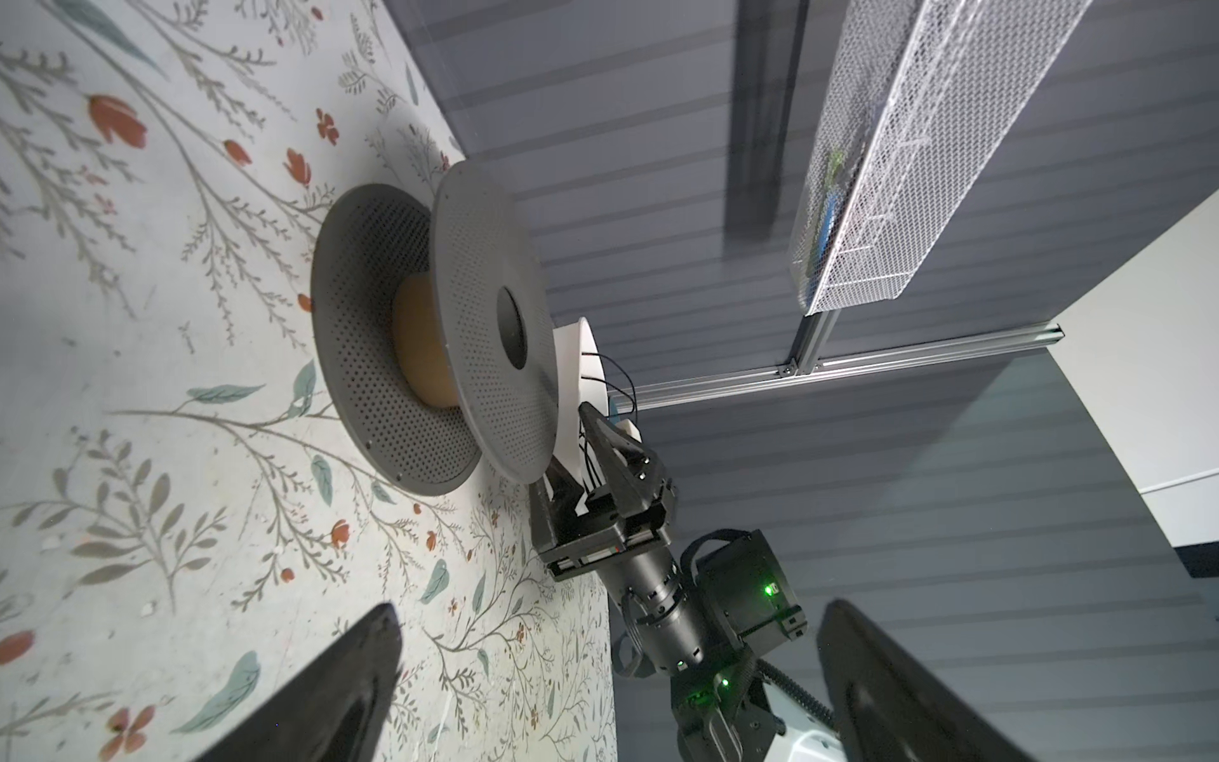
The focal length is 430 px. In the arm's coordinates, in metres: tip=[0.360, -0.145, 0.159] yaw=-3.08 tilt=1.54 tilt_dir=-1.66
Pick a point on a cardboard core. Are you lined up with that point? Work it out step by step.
Cardboard core: at (421, 353)
Where the gripper would land, going straight down: (66, 704)
Gap right in the image ≈ 0.017 m
Gap up in the image ≈ 0.180 m
Image right, in the arm's axes = (cos(yaw), sin(yaw)) = (cos(-3.08), sin(-3.08)) = (-0.998, -0.062)
Image up, in the arm's axes = (-sin(yaw), cos(yaw)) = (0.062, -0.998)
Move = gap right × image right + gap up × image up = 0.017 × (-0.998, -0.062) + 0.180 × (0.062, -0.998) = (-0.006, -0.181) m
New position = tip + move = (0.360, -0.145) + (-0.006, -0.181) = (0.354, -0.326) m
Distance to move = √((-0.006)² + (-0.181)²) = 0.181 m
Lined up (within 0.02 m)? 0.181 ≥ 0.02, so no
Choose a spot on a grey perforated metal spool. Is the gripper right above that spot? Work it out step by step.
Grey perforated metal spool: at (416, 440)
Where the gripper would land, going straight down: (66, 704)
Gap right in the image ≈ 0.061 m
Gap up in the image ≈ 0.159 m
Image right, in the arm's axes = (cos(yaw), sin(yaw)) = (cos(-3.08), sin(-3.08)) = (-0.998, -0.062)
Image up, in the arm's axes = (-sin(yaw), cos(yaw)) = (0.062, -0.998)
Move = gap right × image right + gap up × image up = 0.061 × (-0.998, -0.062) + 0.159 × (0.062, -0.998) = (-0.051, -0.162) m
New position = tip + move = (0.360, -0.145) + (-0.051, -0.162) = (0.309, -0.307) m
Distance to move = √((-0.051)² + (-0.162)²) = 0.170 m
Lined up (within 0.02 m)? 0.170 ≥ 0.02, so no
